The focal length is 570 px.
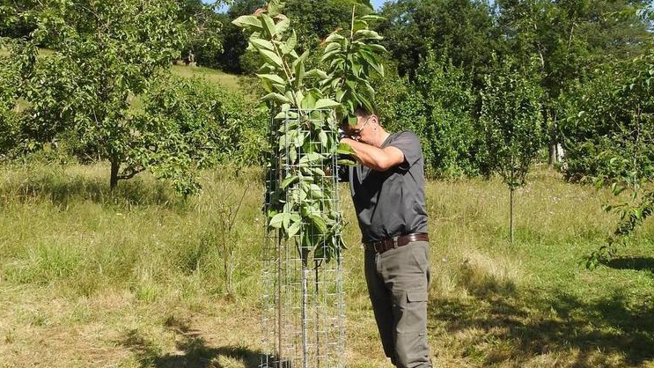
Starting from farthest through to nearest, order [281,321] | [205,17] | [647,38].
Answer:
[205,17] > [647,38] > [281,321]

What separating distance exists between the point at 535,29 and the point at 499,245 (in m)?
16.8

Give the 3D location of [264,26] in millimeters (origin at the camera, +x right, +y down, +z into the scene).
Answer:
(-310, -782, 2861)

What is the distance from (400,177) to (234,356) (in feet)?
7.78

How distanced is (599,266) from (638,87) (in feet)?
14.7

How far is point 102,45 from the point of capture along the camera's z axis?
773 cm

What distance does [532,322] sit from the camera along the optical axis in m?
5.38

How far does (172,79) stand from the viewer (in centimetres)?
875

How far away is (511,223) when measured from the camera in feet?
29.2

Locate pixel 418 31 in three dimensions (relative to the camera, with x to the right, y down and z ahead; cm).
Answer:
(675, -1126, 4210)

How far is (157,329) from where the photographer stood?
515cm

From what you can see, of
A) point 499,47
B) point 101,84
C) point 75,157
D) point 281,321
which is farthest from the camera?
point 499,47

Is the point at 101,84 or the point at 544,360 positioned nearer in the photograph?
the point at 544,360

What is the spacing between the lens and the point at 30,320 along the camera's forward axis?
5.20 meters

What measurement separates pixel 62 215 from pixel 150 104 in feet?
6.46

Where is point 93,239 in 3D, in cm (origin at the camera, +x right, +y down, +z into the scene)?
(-264, 63, 657)

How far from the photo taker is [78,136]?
7.92m

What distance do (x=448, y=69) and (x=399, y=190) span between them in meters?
17.0

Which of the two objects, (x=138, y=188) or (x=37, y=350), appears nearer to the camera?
(x=37, y=350)

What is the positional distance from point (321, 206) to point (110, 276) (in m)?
3.86

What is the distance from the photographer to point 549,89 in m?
22.4

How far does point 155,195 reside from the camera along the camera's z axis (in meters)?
9.22

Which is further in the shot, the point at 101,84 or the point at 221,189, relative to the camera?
the point at 221,189
